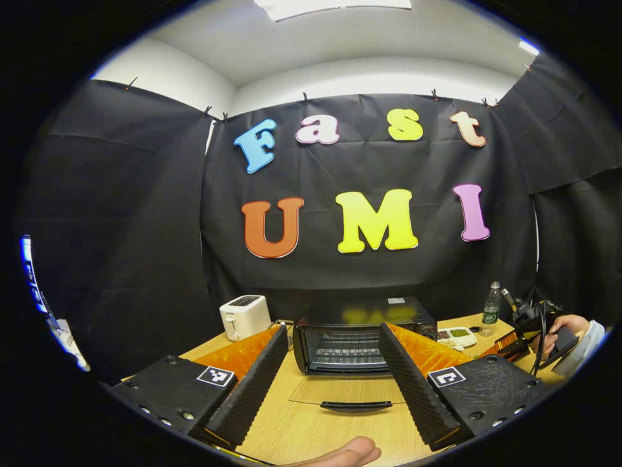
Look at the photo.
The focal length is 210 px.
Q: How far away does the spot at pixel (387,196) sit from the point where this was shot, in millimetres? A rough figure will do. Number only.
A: 840
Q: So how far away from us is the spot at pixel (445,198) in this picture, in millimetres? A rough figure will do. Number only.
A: 772
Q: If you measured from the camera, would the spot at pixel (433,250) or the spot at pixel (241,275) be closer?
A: spot at pixel (433,250)
